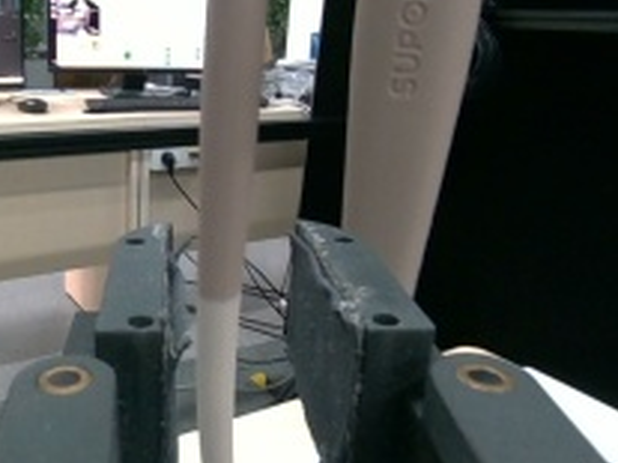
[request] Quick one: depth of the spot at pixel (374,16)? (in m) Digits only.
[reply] 0.132
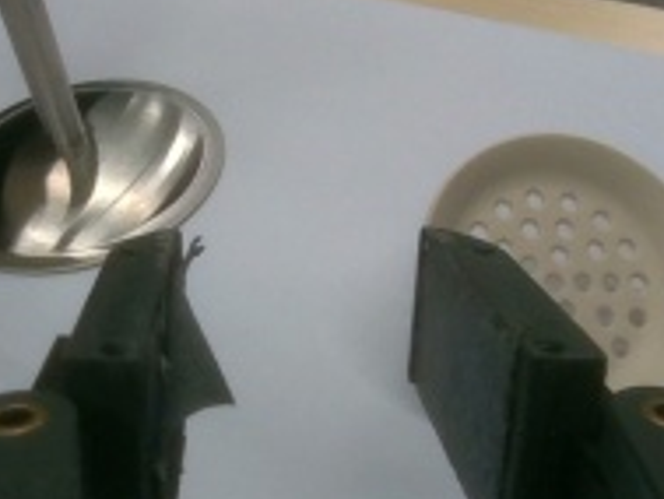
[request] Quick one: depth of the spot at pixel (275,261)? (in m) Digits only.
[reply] 0.322
